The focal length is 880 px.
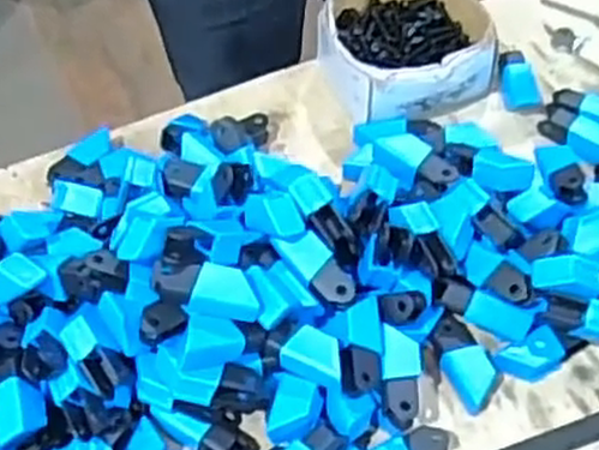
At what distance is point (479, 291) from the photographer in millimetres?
757

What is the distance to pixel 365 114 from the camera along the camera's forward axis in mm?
925

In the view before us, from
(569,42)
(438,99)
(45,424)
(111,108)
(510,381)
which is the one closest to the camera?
(45,424)

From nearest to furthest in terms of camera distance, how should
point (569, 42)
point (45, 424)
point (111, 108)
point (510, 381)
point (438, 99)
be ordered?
1. point (45, 424)
2. point (510, 381)
3. point (438, 99)
4. point (569, 42)
5. point (111, 108)

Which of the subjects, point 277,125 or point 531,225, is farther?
point 277,125

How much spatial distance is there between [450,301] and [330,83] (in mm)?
321

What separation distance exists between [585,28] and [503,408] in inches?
20.34

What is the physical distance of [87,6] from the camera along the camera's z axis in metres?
2.395

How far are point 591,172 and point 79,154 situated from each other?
513 millimetres

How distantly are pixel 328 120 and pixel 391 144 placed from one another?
0.118 m

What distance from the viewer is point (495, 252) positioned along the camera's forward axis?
774 mm

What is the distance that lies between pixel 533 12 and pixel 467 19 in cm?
13.8

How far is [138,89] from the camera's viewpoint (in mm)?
2007

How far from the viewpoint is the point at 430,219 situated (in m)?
0.756

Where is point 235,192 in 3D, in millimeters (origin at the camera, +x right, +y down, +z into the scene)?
(-54, -27, 751)

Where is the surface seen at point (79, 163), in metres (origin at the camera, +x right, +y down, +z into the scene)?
(-0.226, -0.062, 0.901)

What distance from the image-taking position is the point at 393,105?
0.898 metres

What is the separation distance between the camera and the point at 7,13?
2281 millimetres

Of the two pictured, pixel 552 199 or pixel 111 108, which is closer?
pixel 552 199

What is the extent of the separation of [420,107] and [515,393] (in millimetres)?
330

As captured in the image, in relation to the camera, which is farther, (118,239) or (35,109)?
(35,109)

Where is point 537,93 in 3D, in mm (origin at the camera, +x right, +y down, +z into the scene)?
(249, -138, 951)

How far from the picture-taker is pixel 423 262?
0.750 m
